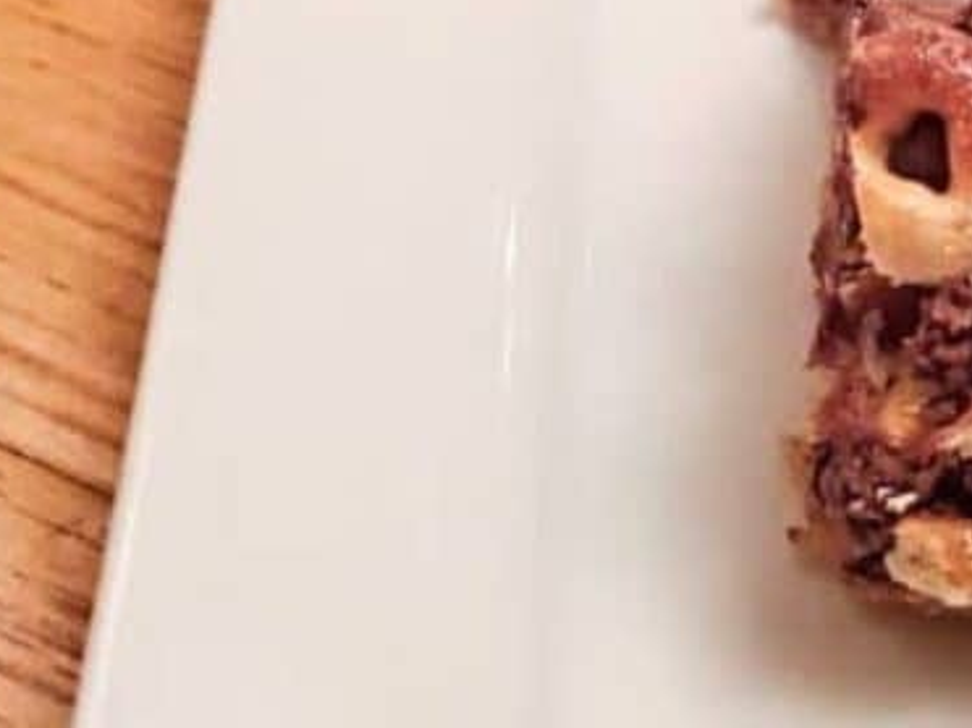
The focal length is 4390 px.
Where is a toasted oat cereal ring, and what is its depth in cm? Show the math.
Location: (962, 166)
Opposite edges: (918, 22), (952, 276)
Size in the image = sqrt((952 - 918)^2 + (276 - 22)^2) = 256 px
Physical size ≈ 1.2 cm
Depth = focal length * physical size / size in the image = 4390 * 1.2 / 256 = 20.6 cm
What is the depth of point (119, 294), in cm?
24.6
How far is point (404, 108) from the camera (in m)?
0.243
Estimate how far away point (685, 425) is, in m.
0.232
